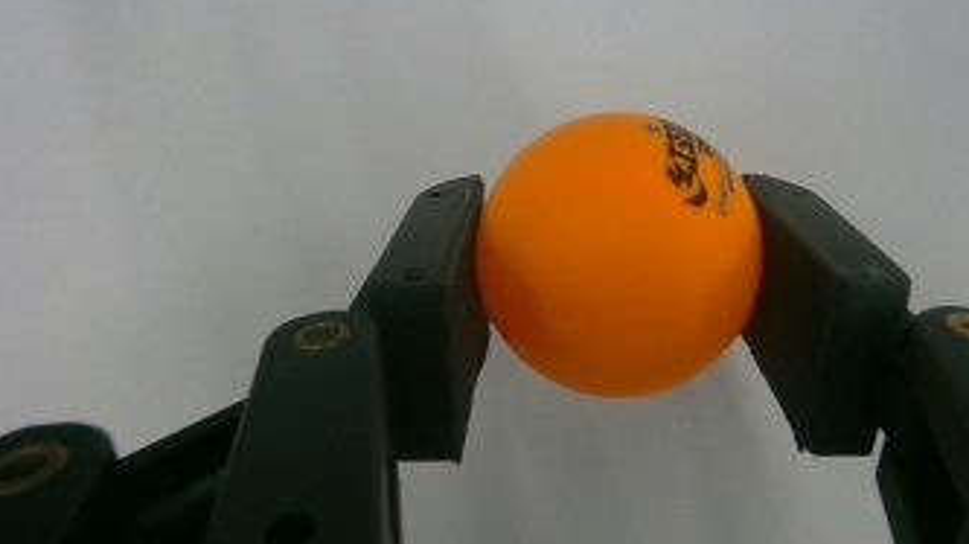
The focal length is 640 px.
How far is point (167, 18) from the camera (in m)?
0.16
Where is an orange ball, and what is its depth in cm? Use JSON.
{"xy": [621, 228], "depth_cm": 8.4}
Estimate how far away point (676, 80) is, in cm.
14.7
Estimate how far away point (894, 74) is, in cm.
14.3
